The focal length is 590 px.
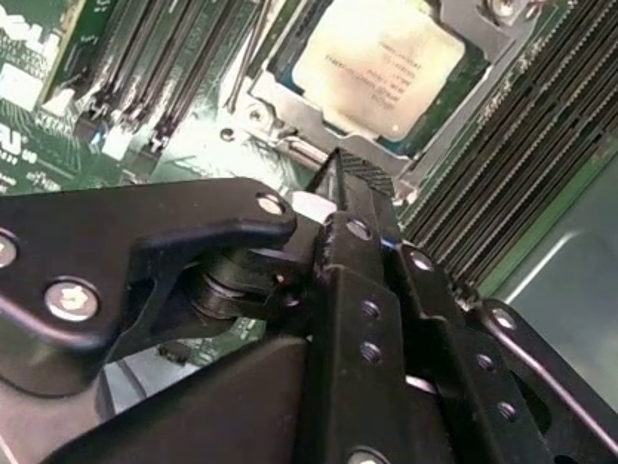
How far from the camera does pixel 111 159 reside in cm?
20.5

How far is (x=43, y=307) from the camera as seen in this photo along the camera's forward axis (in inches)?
2.67

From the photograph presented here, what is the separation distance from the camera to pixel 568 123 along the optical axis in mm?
197

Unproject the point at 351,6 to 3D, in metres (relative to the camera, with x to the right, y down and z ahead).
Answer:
(0.013, -0.067, 0.174)

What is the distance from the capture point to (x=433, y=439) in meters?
0.09

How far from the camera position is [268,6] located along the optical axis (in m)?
0.18

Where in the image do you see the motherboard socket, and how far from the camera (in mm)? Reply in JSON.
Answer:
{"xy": [267, 105], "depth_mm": 191}

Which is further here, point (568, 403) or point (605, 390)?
point (605, 390)

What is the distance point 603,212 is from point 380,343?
0.474ft

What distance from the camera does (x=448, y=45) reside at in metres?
0.18

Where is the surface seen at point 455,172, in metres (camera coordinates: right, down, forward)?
(0.051, -0.021, 0.206)

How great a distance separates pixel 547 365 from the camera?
0.375ft

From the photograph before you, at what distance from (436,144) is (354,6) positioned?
2.16 inches

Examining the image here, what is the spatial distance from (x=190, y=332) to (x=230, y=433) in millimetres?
43

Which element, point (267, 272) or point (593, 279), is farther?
point (593, 279)

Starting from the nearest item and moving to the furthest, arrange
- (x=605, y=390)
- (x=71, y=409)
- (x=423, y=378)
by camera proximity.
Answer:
(x=71, y=409), (x=423, y=378), (x=605, y=390)

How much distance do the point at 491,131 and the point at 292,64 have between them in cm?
7.1

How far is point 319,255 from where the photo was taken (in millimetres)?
119
